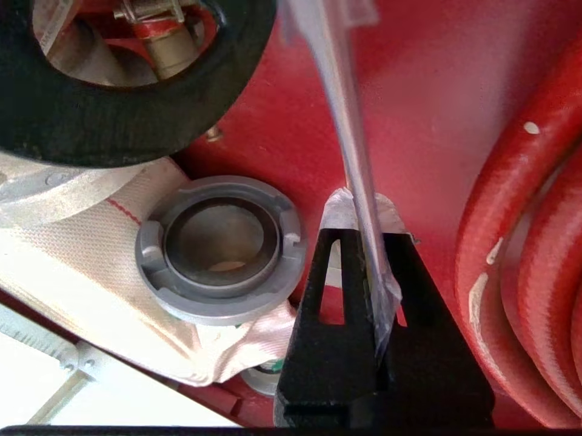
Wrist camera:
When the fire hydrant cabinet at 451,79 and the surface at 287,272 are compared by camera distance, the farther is the surface at 287,272.
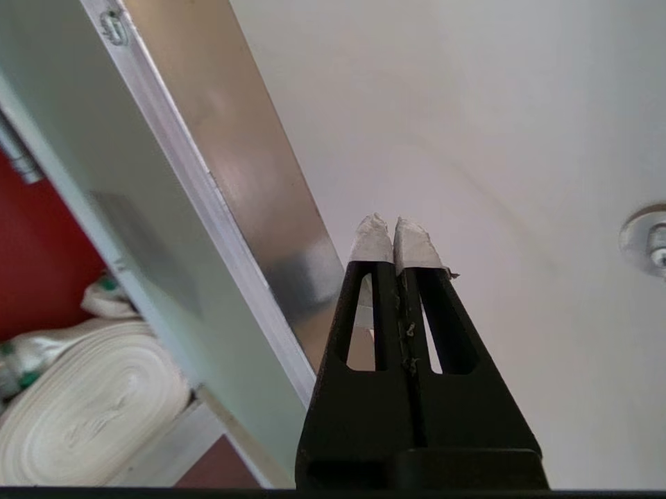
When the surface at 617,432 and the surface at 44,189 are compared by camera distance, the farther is the surface at 44,189.
